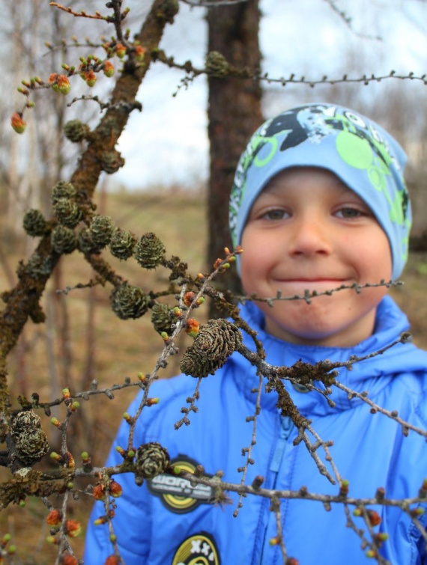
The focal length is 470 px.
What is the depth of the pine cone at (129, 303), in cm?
28.0
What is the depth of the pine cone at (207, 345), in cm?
19.7
